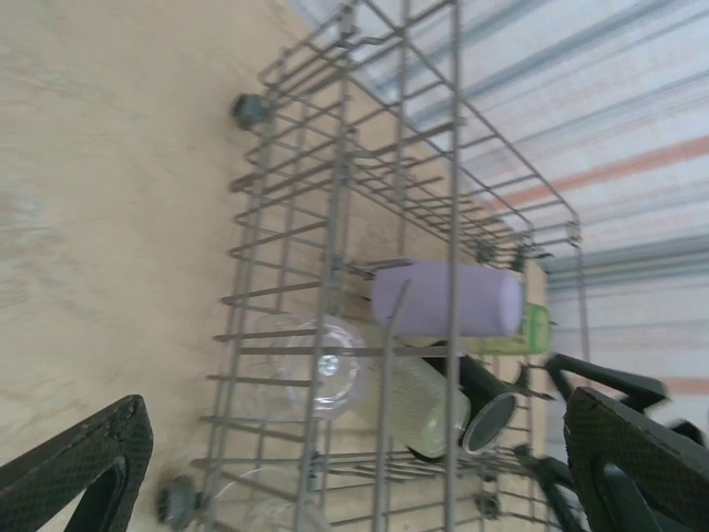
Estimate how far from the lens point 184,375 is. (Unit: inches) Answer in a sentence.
The z-distance from the camera to point 184,375 is 13.5 inches.
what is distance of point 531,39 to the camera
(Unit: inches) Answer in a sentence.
The depth at point 531,39 is 21.1 inches.
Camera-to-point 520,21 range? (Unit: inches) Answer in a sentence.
Seen from the camera, point 520,21 lies at a depth of 20.4 inches.
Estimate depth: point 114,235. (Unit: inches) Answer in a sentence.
The depth at point 114,235 is 12.7 inches.
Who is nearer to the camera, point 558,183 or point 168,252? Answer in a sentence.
Weighing point 558,183 against point 168,252 for camera distance, the nearer is point 168,252.
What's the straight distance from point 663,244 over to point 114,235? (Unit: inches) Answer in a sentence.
The vector from point 663,244 to point 114,235 has a length of 38.2 inches.
